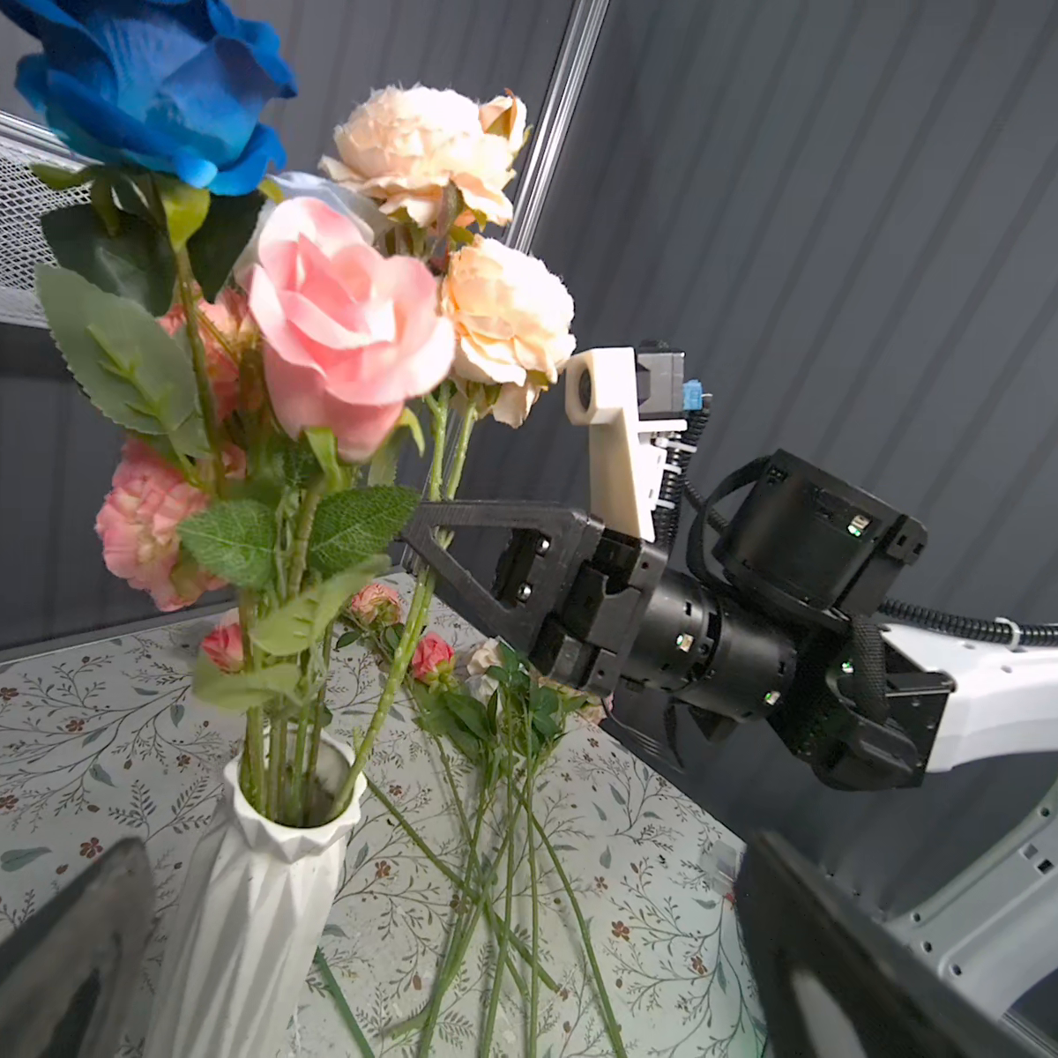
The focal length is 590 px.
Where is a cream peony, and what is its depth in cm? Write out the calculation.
Position in the image: (508, 316)
Opposite edges: (443, 282), (557, 369)
Span in the image = √((557 - 443)² + (369 - 282)²) = 143 px
Actual span ≈ 5.7 cm
Distance from the camera = focal length · actual span / span in the image = 590 · 5.7 / 143 = 23.5 cm
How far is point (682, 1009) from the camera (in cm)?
52.3
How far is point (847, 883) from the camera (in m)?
0.729
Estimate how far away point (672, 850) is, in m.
0.684
